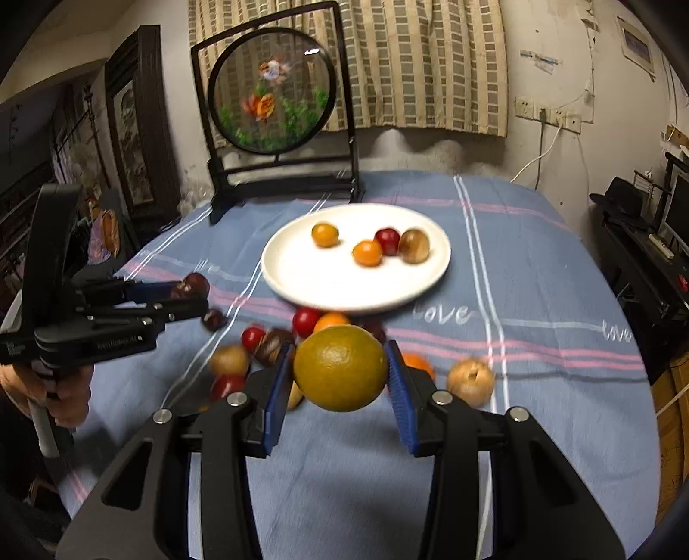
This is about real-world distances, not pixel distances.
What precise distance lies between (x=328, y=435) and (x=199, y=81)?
701mm

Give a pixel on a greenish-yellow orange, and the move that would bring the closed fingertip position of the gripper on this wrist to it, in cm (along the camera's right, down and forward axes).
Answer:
(340, 368), offset (-0.1, -0.4, -3.4)

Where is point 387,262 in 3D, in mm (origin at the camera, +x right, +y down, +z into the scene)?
(63, -25, 353)

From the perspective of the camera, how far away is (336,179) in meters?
0.52

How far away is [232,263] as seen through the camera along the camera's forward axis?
0.41 m

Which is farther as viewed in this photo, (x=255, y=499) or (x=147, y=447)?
(x=255, y=499)

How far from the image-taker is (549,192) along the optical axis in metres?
0.85

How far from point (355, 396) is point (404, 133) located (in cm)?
112.3

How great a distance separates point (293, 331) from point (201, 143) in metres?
1.51

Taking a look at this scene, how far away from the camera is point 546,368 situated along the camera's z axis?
0.590 feet

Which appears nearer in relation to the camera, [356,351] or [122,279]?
[356,351]

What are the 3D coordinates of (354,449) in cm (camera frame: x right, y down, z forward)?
(1.0, 13.0, 17.6)

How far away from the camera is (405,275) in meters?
0.33

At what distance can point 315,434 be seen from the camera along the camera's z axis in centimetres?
18.9

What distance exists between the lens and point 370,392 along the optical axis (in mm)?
95

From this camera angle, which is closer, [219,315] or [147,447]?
[147,447]

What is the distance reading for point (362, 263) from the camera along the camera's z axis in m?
0.34

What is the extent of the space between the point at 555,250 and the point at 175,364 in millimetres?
553
